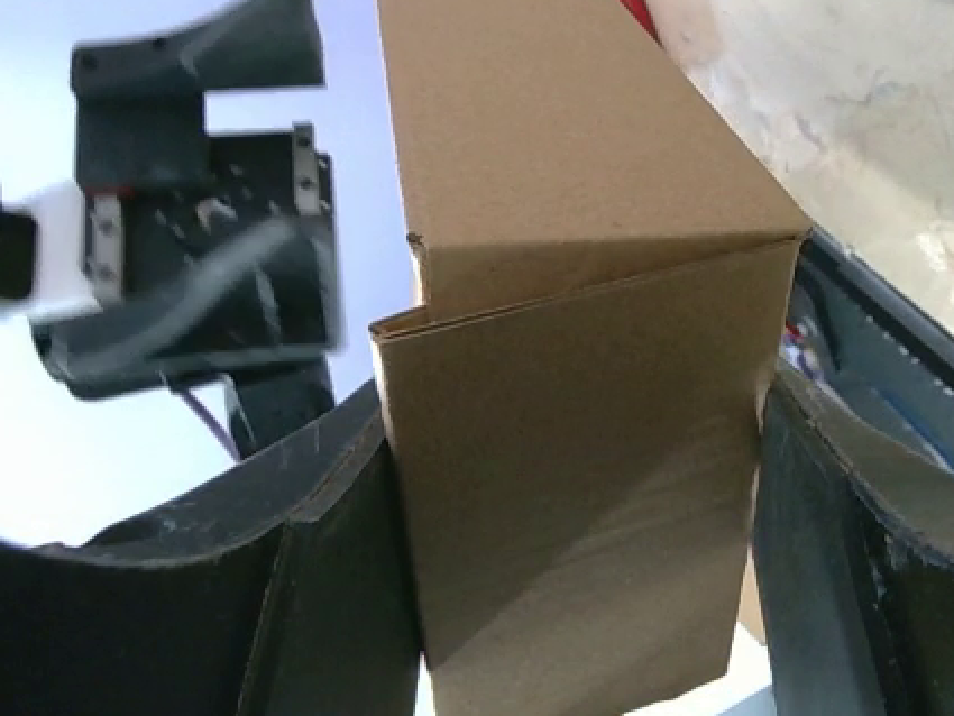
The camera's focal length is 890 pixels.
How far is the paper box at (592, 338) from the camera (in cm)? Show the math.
Real span: about 5.0 cm
Endpoints: (376, 341), (777, 336)
Span in pixels = sqrt((777 - 376)^2 + (341 - 336)^2) = 401 px
Distance = focal length * real span / span in pixels = 890 * 5.0 / 401 = 11.1 cm
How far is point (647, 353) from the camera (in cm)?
10.8
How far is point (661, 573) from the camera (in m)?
0.131
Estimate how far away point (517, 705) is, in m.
0.140
